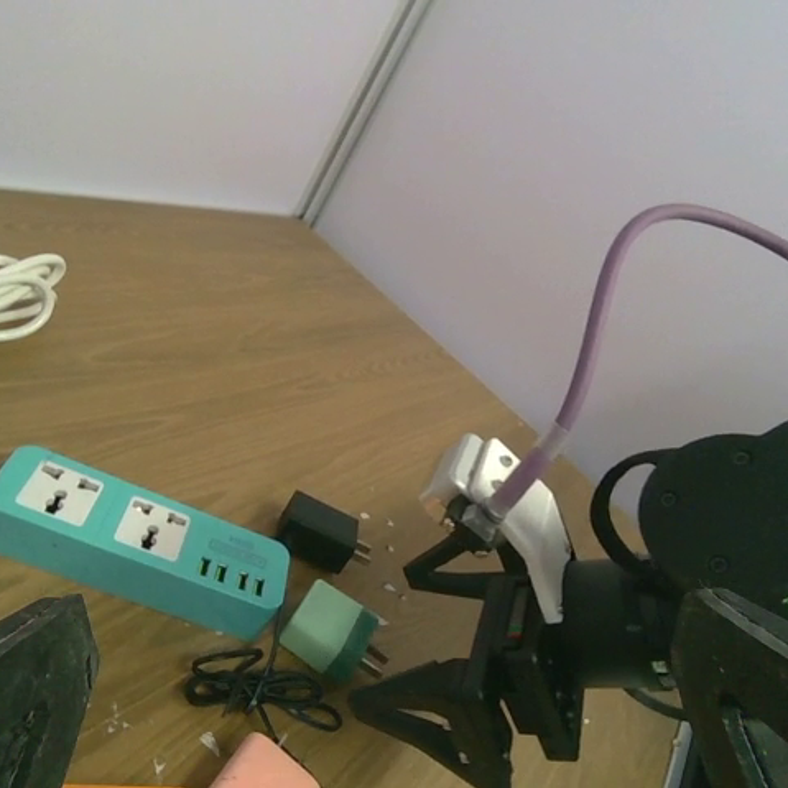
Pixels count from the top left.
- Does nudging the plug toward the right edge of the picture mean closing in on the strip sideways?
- no
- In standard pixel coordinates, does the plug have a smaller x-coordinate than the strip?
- no
